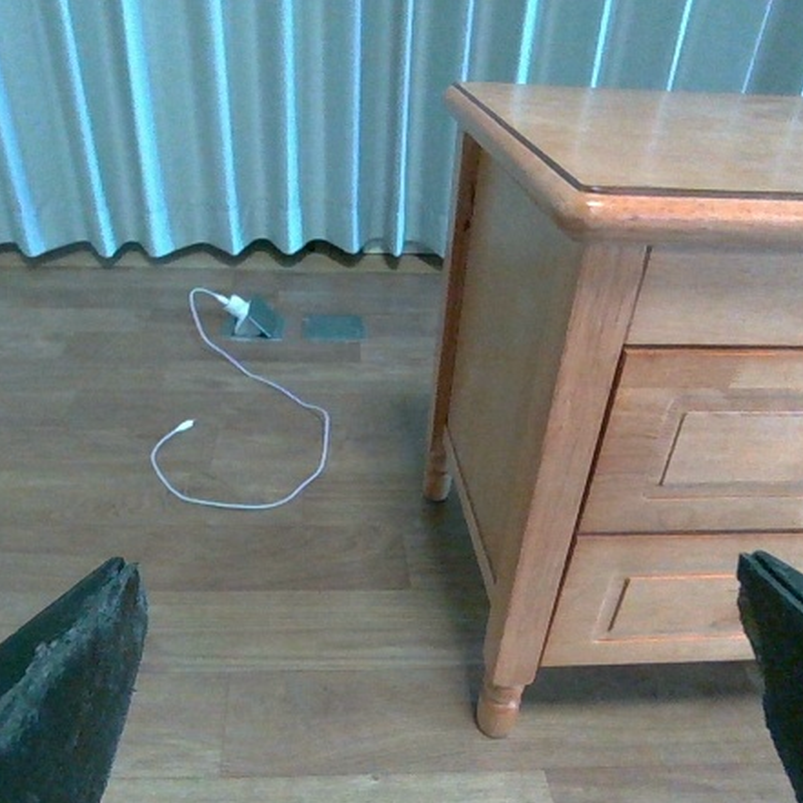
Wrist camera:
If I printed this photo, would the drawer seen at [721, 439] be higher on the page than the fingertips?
Yes.

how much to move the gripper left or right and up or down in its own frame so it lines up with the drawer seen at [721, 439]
It's 0.234 meters right and 0.171 meters down in the gripper's frame.

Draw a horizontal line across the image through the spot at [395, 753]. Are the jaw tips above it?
Yes.

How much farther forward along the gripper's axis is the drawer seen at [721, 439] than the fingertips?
I'd say 0.343 meters.

